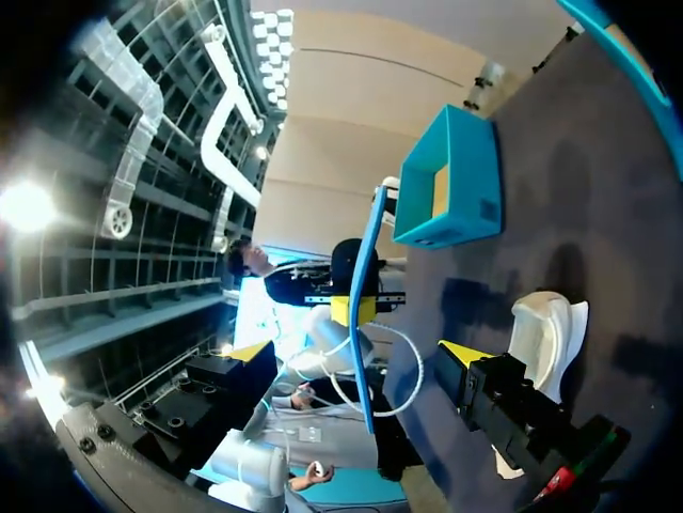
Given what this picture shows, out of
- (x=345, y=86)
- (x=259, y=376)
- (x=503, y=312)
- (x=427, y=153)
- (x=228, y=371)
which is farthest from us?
(x=345, y=86)

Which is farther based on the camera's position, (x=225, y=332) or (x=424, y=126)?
(x=225, y=332)

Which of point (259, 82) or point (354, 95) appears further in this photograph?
point (259, 82)

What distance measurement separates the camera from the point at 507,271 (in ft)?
1.21

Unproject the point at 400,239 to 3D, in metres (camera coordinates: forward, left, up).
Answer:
(0.680, -0.135, 0.070)

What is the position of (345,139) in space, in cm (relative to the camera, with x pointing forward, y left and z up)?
(204.3, 11.7, 125.2)

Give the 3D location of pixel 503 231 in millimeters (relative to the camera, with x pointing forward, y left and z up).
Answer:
(395, -305, 66)

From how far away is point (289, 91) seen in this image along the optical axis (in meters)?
1.67

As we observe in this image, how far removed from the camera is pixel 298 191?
2005mm

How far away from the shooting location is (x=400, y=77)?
153.0cm

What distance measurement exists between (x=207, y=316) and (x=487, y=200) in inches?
261.99

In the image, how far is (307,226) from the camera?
2.03 meters

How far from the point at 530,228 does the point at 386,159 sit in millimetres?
2047

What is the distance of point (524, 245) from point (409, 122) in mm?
2238

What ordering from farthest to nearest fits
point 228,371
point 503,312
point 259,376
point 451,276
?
point 451,276 → point 503,312 → point 259,376 → point 228,371

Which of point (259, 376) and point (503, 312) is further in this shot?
point (503, 312)

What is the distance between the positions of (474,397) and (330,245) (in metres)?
2.03

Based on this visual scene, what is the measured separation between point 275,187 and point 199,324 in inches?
199.46

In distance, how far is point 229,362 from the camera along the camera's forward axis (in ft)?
0.24

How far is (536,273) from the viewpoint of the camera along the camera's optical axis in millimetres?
293

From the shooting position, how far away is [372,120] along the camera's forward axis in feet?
6.65

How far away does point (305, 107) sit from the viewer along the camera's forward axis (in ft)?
6.11

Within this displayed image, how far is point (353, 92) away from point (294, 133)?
0.73m
